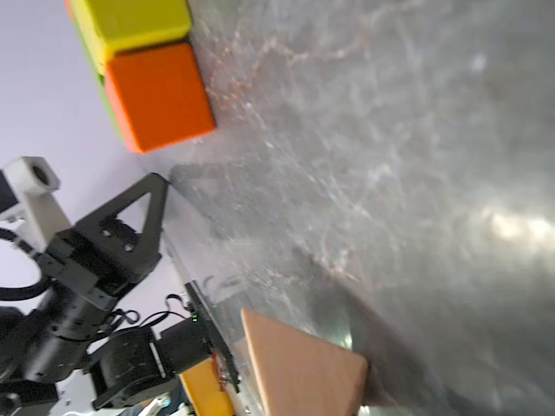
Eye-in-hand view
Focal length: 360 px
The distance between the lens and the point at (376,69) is 6 cm.
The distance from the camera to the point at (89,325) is 32 cm.
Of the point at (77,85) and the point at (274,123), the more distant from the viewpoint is the point at (77,85).
